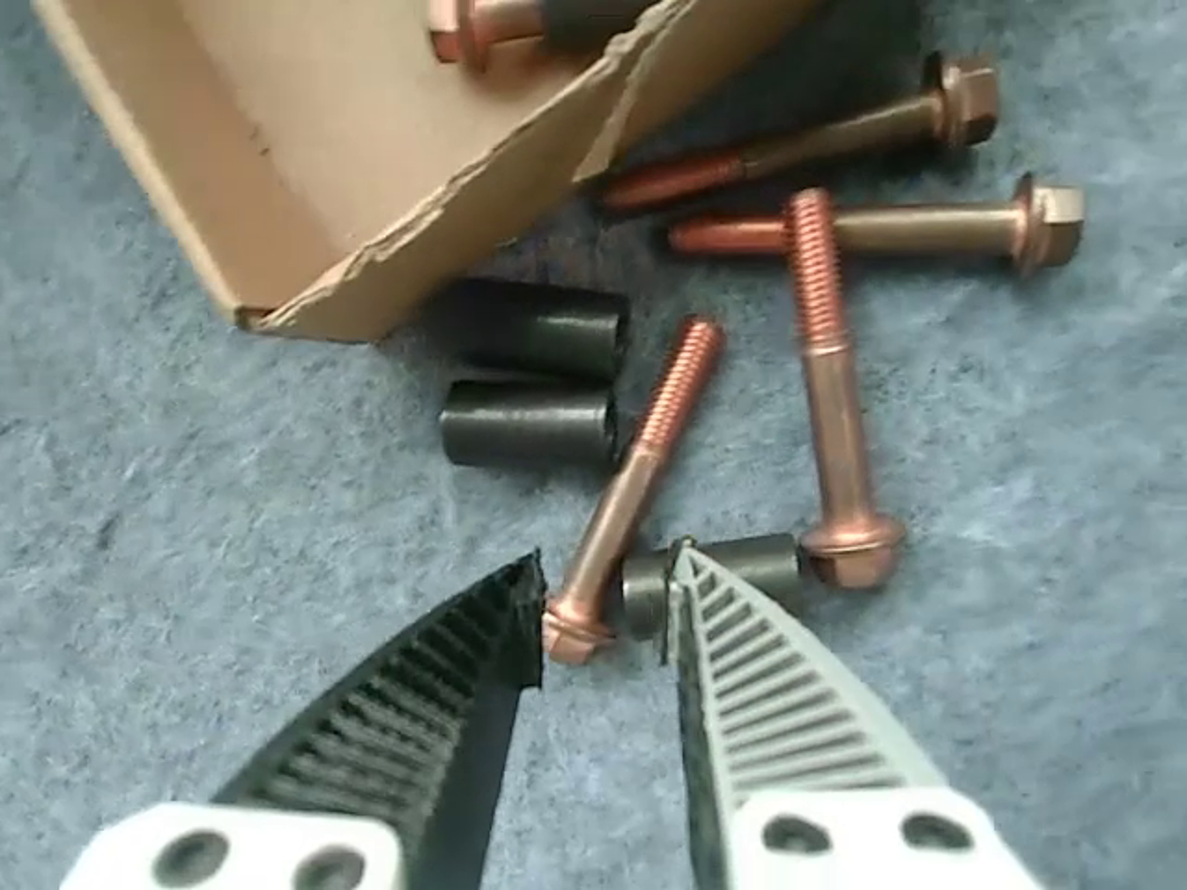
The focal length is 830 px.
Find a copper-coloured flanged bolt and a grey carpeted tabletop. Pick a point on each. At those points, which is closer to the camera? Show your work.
Copper-coloured flanged bolt: at (640, 462), depth ≈ 16.9 cm
Grey carpeted tabletop: at (167, 483), depth ≈ 20.1 cm
Depths: 16.9 < 20.1
Answer: copper-coloured flanged bolt
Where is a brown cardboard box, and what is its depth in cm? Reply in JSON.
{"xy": [279, 169], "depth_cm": 19.1}
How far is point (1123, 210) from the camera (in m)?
0.159
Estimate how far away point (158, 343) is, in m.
0.200
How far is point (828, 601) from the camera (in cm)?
17.2
